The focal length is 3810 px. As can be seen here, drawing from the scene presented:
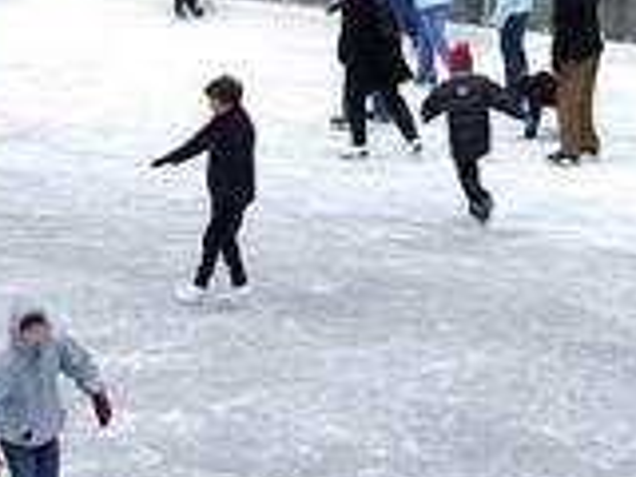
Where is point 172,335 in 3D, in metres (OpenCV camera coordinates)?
(-0.68, 0.45, 17.82)

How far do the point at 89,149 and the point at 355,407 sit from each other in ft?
20.7

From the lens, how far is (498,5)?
76.5 feet

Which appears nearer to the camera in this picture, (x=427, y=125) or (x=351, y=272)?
(x=351, y=272)

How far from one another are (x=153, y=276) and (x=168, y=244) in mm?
752

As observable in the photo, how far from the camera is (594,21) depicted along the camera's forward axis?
21.2m

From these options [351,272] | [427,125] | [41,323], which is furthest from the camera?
[427,125]

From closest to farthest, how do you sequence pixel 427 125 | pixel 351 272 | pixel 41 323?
pixel 41 323
pixel 351 272
pixel 427 125

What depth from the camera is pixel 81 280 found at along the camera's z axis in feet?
62.6

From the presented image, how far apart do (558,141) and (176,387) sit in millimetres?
5911

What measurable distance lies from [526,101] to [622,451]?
21.1ft

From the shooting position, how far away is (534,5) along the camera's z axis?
85.2ft

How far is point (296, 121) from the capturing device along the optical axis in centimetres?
2307

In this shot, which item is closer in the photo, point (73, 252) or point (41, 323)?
point (41, 323)

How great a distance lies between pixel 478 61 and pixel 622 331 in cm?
763

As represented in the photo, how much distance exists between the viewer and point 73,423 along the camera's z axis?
642 inches

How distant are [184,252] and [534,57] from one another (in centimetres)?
615

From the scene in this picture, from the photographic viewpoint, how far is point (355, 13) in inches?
832

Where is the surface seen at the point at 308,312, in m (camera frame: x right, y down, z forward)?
(-0.05, 0.35, 18.27)

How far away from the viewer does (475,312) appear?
18.3 meters

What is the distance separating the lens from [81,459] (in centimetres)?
1566

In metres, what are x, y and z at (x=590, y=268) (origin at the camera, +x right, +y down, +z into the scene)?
(1.38, 0.15, 19.25)

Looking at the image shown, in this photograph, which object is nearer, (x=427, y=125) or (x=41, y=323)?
(x=41, y=323)
